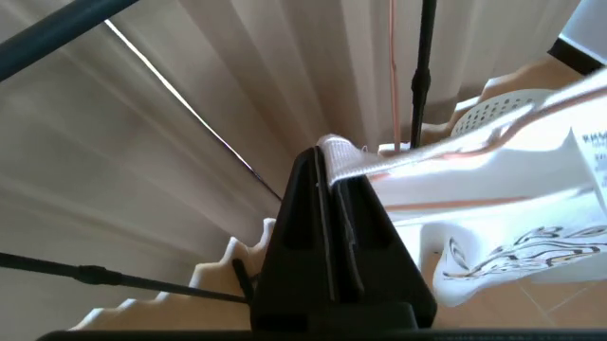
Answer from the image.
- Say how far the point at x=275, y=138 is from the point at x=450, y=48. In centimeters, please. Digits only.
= 63.0
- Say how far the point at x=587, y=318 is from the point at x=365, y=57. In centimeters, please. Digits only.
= 108.9
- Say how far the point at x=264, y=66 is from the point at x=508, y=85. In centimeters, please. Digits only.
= 116.4
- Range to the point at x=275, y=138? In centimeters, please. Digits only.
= 94.9
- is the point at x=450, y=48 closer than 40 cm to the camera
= No
